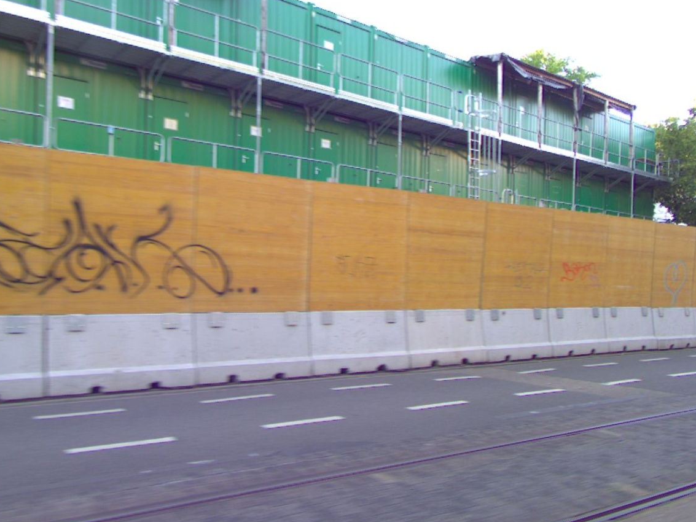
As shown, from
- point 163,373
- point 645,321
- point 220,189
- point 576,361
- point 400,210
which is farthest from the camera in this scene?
point 645,321

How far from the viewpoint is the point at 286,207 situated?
9398 mm

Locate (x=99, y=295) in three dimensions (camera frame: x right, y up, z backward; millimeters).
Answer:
(-3276, -437, -7642)

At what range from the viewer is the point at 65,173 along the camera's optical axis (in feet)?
24.0

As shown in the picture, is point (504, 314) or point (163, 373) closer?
point (163, 373)

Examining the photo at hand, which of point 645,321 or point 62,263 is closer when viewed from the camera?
point 62,263

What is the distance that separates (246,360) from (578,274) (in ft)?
27.8

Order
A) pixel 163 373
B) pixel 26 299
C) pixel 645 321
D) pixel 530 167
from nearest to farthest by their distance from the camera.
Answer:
pixel 26 299
pixel 163 373
pixel 645 321
pixel 530 167

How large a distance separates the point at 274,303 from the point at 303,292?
53cm

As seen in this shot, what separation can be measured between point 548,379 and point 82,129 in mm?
10278

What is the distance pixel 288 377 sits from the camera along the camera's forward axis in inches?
362

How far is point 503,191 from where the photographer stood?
23.6m

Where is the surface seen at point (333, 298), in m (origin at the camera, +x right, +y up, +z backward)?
(-0.26, -0.59, -10.03)

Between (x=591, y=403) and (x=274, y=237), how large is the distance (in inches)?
189

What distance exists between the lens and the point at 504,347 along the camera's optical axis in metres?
12.4

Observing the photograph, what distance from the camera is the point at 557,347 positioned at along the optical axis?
13.4 m

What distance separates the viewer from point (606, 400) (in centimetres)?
798

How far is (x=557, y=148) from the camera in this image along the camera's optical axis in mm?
24010

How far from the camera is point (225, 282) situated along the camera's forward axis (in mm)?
8815

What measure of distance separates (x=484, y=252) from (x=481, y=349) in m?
1.81

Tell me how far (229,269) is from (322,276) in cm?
170

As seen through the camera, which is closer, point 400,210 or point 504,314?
point 400,210

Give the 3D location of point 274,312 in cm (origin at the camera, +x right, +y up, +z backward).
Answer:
(-114, -77, -930)
